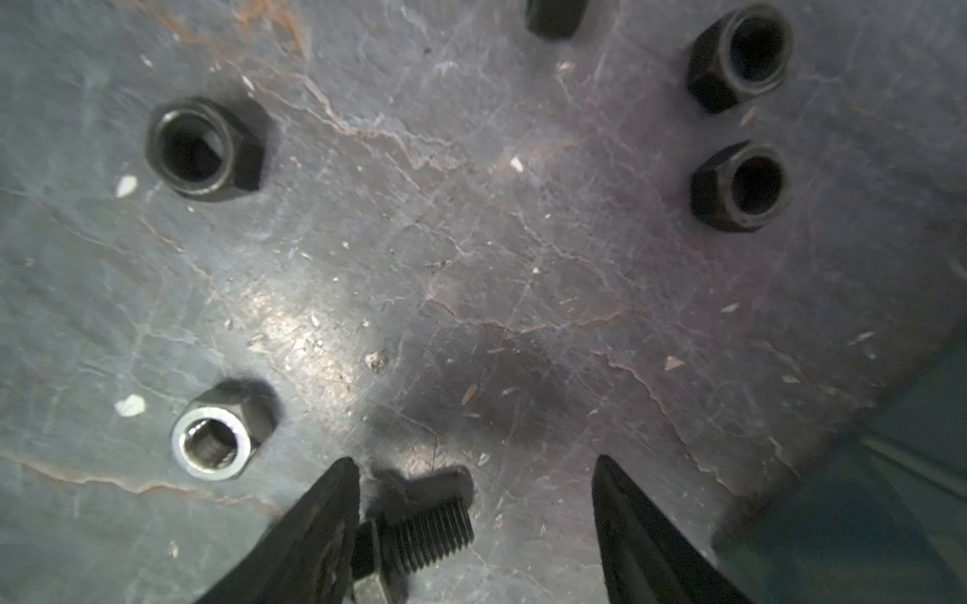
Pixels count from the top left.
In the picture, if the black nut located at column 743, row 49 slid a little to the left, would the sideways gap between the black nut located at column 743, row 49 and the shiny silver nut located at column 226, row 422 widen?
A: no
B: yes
A
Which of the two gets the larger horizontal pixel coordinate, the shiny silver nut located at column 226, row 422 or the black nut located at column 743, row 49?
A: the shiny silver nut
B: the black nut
B
